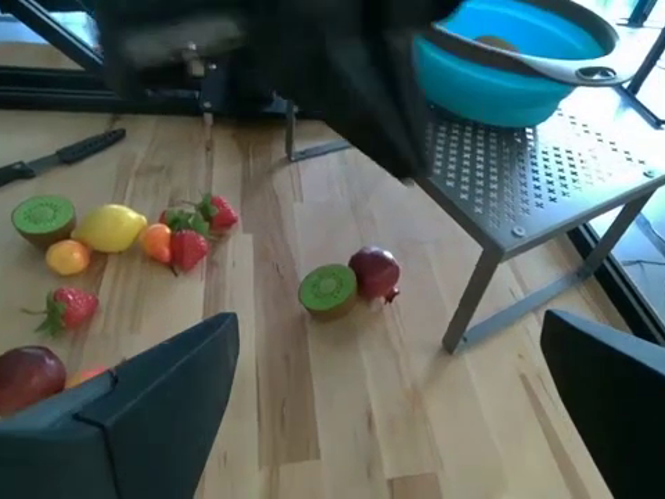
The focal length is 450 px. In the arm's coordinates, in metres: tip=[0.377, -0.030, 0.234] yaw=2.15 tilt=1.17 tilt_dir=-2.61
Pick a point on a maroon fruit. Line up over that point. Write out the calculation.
Maroon fruit: pixel (376, 270)
Going straight down, the gripper lands: below the image
Error right in the image ~ 0.027 m
Error up in the image ~ 0.207 m
Image right, in the arm's axes = (cos(yaw), sin(yaw)) = (cos(2.15), sin(2.15)) = (-0.547, 0.837)
Image up, in the arm's axes = (-sin(yaw), cos(yaw)) = (-0.837, -0.547)
Move = error right * image right + error up * image up = 0.027 * (-0.547, 0.837) + 0.207 * (-0.837, -0.547) = (-0.188, -0.091) m
New position = tip + move = (0.377, -0.030) + (-0.188, -0.091) = (0.189, -0.121) m
Length of the move = sqrt((-0.188)**2 + (-0.091)**2) = 0.209 m
Lined up already (within 0.02 m)? 0.209 >= 0.02, so no
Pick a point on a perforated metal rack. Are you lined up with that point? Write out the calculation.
Perforated metal rack: pixel (528, 167)
Going straight down, the gripper lands: below the image
Error right in the image ~ 0.140 m
Error up in the image ~ 0.244 m
Image right, in the arm's axes = (cos(yaw), sin(yaw)) = (cos(2.15), sin(2.15)) = (-0.547, 0.837)
Image up, in the arm's axes = (-sin(yaw), cos(yaw)) = (-0.837, -0.547)
Move = error right * image right + error up * image up = 0.140 * (-0.547, 0.837) + 0.244 * (-0.837, -0.547) = (-0.281, -0.016) m
New position = tip + move = (0.377, -0.030) + (-0.281, -0.016) = (0.096, -0.046) m
Length of the move = sqrt((-0.281)**2 + (-0.016)**2) = 0.281 m
Lined up (within 0.02 m)? 0.281 >= 0.02, so no
